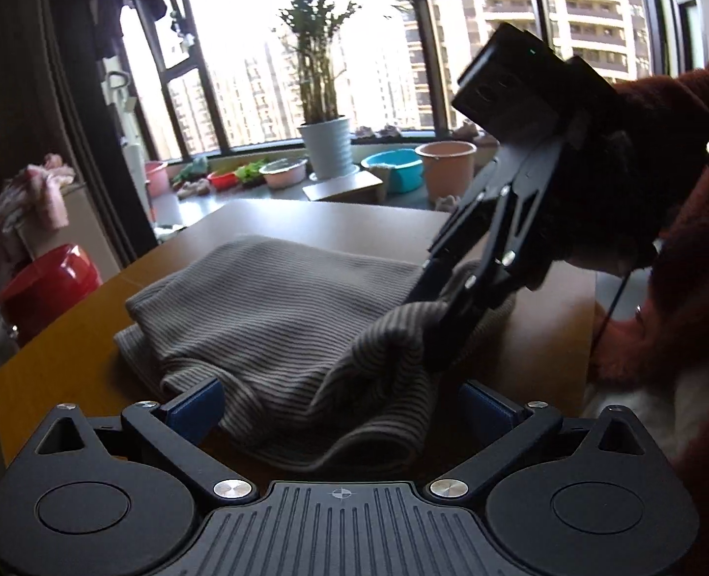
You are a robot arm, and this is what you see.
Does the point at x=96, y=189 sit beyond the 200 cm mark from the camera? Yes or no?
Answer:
No
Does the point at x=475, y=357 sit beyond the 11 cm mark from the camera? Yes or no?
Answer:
Yes
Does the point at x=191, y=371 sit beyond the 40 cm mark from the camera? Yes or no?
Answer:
No
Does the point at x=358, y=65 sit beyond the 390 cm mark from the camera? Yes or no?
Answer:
No
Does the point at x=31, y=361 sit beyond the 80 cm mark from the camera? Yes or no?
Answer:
No
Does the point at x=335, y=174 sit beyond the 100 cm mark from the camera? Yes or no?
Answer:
Yes
